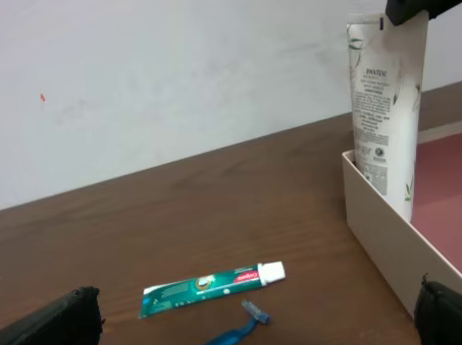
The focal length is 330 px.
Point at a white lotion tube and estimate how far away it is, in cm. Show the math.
Location: (386, 46)
Opposite edges: (352, 110), (418, 116)
Size in pixels = sqrt((418 - 352)**2 + (116 - 110)**2) = 66 px
True size ~ 4.9 cm
Depth = focal length * true size / size in pixels = 330 * 4.9 / 66 = 24.5 cm
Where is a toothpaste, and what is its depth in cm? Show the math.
Location: (172, 295)
Opposite edges: (143, 303), (283, 267)
Size in pixels = sqrt((283 - 143)**2 + (303 - 267)**2) = 145 px
True size ~ 14.3 cm
Depth = focal length * true size / size in pixels = 330 * 14.3 / 145 = 32.5 cm
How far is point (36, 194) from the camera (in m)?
0.59
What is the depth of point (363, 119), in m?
0.26
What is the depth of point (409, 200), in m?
0.28
